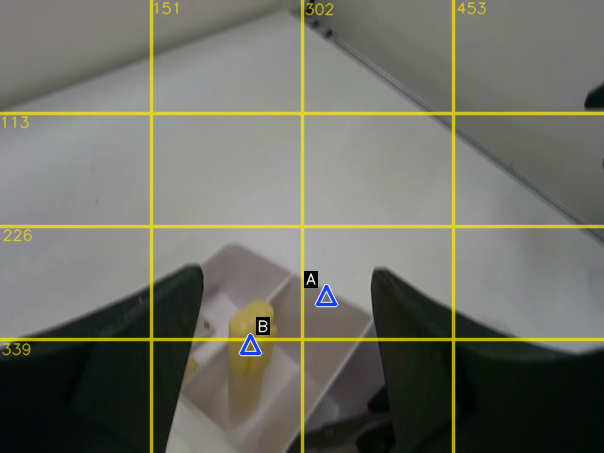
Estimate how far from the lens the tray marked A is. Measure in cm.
21.6

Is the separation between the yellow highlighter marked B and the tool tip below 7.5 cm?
Yep.

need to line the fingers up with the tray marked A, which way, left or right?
right

